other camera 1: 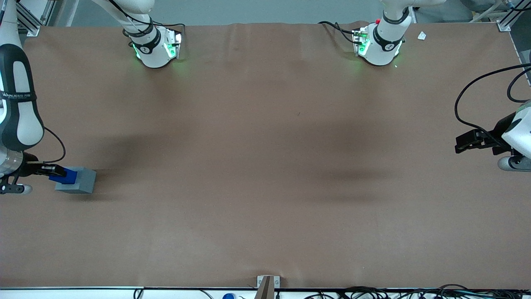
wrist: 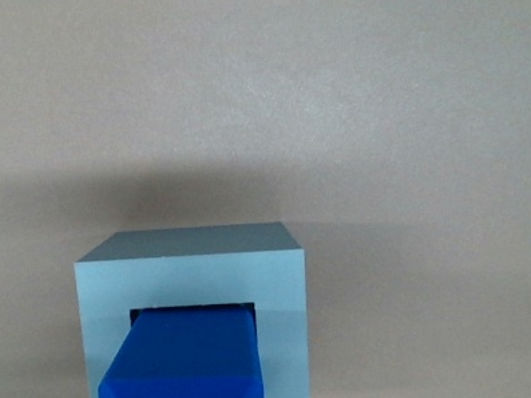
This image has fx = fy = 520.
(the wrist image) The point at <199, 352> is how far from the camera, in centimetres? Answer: 16.5 cm
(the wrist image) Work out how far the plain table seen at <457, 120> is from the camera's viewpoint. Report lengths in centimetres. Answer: 28.4 cm
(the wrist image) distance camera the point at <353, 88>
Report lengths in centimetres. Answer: 27.8 cm
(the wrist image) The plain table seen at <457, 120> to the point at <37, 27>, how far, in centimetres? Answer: 22.3 cm
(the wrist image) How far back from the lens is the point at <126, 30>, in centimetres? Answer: 26.5 cm
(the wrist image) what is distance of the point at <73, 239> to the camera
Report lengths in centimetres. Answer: 27.1 cm
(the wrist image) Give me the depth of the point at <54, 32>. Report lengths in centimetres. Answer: 26.2 cm
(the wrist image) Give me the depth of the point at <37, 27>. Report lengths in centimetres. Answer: 26.1 cm
